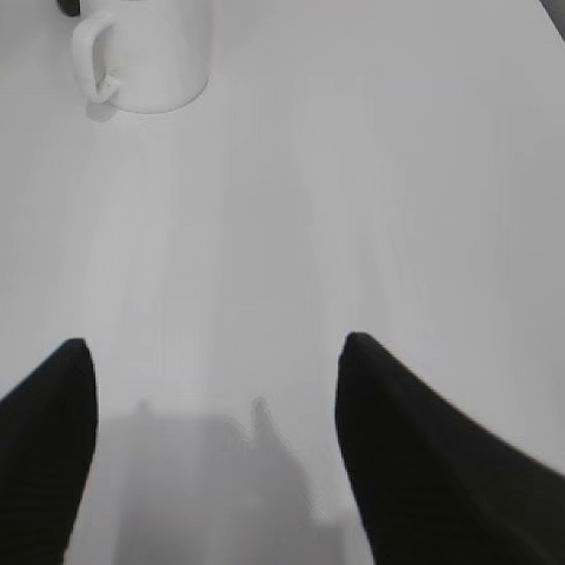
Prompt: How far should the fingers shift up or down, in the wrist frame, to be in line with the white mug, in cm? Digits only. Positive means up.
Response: 4.1

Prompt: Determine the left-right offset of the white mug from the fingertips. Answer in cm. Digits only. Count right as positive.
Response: -4.0

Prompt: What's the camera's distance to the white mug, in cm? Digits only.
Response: 36.2

